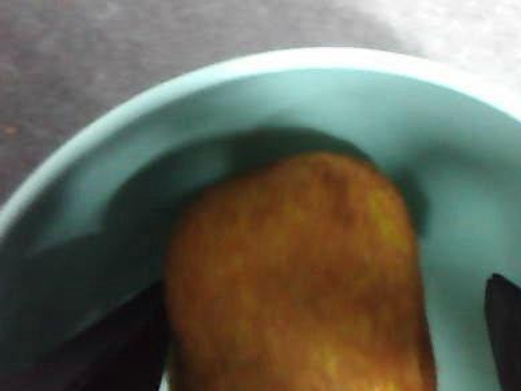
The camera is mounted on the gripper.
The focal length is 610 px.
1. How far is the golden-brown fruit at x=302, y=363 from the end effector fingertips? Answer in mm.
25 mm, roughly.
